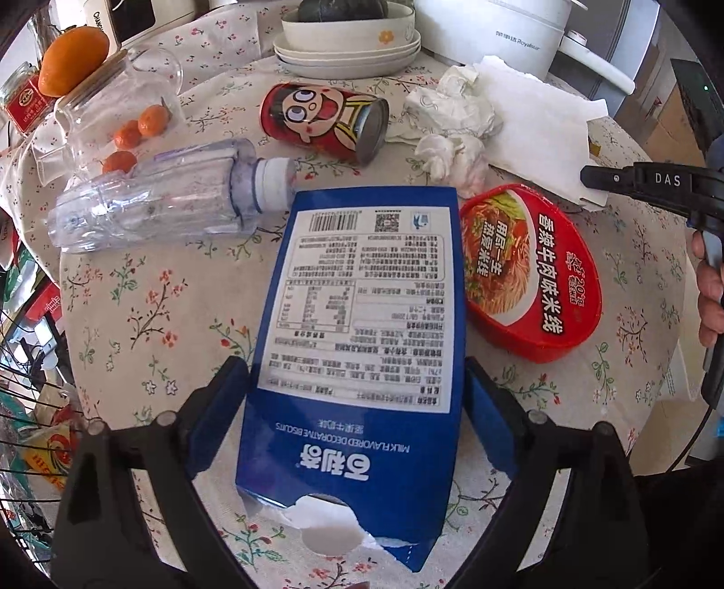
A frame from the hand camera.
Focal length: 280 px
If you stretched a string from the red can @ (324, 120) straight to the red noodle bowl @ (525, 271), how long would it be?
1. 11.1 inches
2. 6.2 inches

2

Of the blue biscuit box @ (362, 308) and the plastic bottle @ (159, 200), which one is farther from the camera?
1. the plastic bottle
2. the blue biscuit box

1

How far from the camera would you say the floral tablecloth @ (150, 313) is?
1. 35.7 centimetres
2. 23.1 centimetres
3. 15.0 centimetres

3

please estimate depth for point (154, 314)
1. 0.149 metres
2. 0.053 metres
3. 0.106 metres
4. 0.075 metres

1

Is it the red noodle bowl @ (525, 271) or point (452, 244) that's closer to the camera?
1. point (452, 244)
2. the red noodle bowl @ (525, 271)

1

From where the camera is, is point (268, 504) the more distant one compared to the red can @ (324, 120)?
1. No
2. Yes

1

